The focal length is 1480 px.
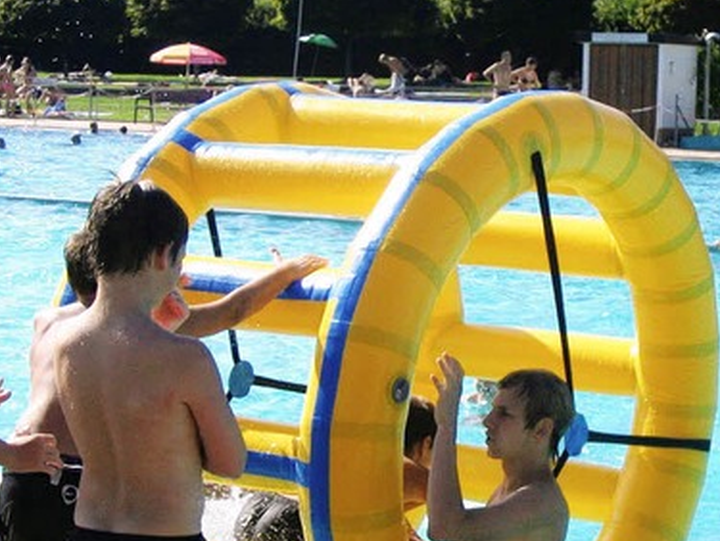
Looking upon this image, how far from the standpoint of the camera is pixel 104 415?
273 centimetres

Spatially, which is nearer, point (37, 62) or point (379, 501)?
point (379, 501)

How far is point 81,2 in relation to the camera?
54476 mm

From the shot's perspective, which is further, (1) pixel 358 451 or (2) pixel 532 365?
(2) pixel 532 365

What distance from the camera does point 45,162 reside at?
22.5m

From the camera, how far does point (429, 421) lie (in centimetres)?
422

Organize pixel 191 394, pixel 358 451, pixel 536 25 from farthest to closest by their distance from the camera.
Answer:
pixel 536 25 → pixel 358 451 → pixel 191 394

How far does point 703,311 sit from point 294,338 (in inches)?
244

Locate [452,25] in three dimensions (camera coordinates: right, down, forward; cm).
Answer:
(327, -864, 5259)

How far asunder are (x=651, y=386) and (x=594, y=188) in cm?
71

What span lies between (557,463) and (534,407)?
21.1 inches

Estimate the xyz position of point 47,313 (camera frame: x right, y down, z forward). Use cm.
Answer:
(-75, 10, 358)

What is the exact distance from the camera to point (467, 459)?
460 centimetres

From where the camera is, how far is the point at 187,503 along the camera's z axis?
2.76 m

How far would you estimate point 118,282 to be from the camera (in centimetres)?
275

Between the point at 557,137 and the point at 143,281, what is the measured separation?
1.46m

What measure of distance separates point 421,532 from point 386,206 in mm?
2607

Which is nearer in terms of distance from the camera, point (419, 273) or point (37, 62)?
point (419, 273)

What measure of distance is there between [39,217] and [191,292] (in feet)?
42.6

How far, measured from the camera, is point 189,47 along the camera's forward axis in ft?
129

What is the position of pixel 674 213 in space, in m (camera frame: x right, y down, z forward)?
(0.92, -0.17, 4.30)

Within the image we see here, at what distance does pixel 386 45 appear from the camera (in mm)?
53195

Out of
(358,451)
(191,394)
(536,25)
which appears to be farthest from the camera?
(536,25)
